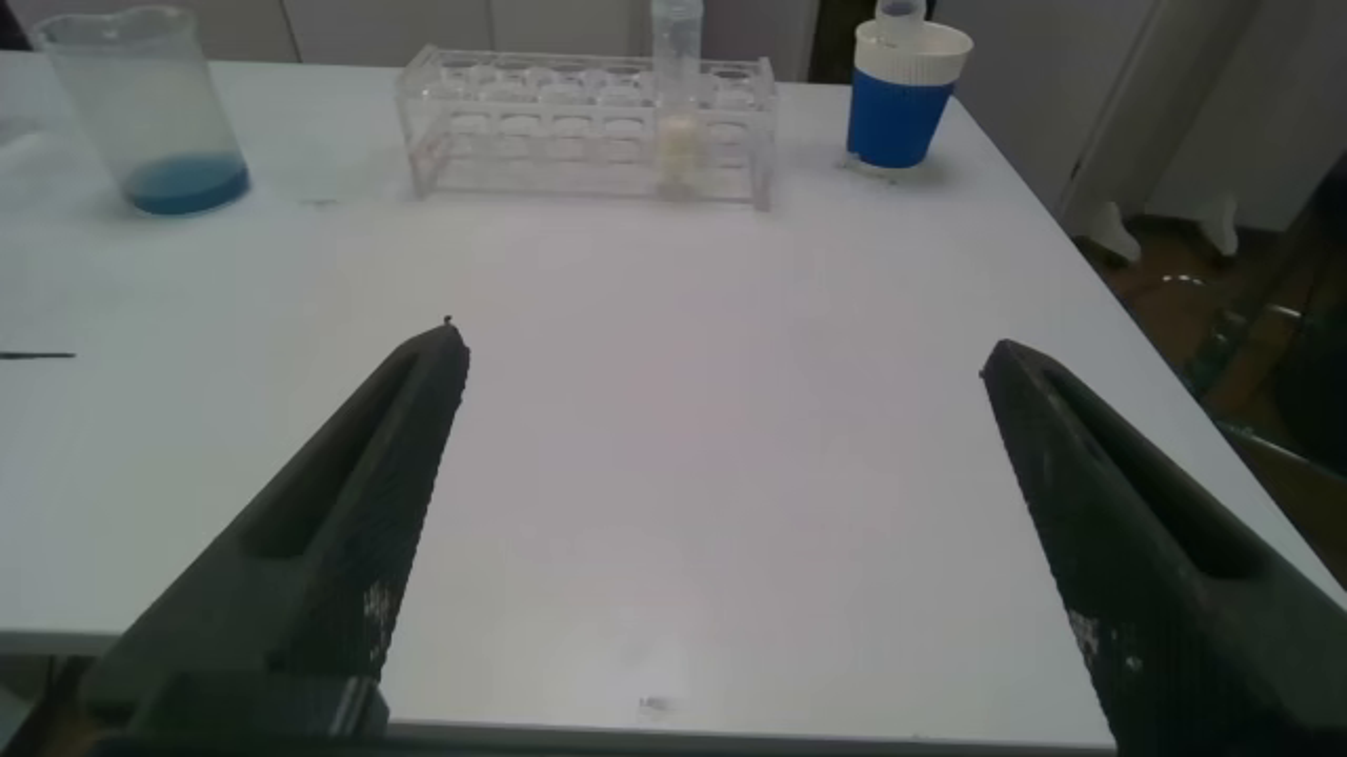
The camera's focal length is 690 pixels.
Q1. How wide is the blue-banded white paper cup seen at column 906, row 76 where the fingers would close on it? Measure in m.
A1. 0.064 m

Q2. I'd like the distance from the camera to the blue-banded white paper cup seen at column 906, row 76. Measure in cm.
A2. 44.7 cm

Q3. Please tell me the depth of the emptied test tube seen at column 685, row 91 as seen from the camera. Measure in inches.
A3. 17.1 in

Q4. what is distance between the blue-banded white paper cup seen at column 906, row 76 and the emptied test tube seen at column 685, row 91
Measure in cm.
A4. 14.7 cm

